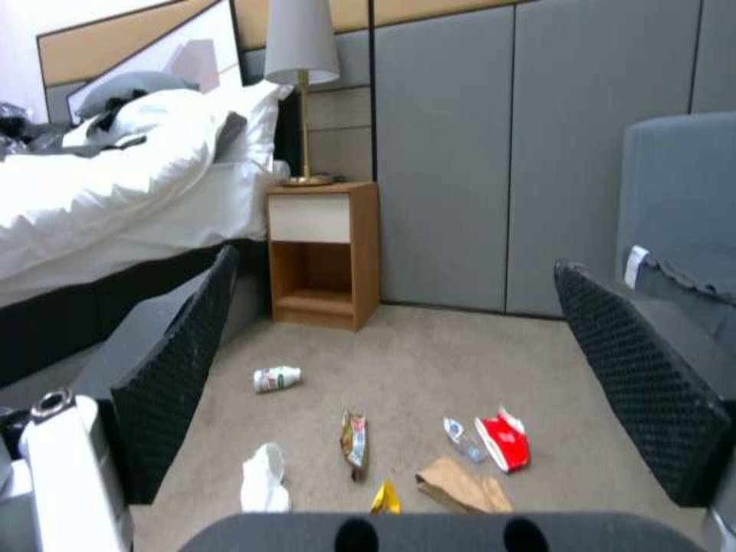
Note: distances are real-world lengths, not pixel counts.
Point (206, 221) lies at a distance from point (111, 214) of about 0.33 metres.
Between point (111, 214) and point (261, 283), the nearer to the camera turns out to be point (111, 214).
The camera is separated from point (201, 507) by 0.73 metres.
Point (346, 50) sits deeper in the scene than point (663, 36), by 0.31 metres.
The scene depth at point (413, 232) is 1.61 metres.
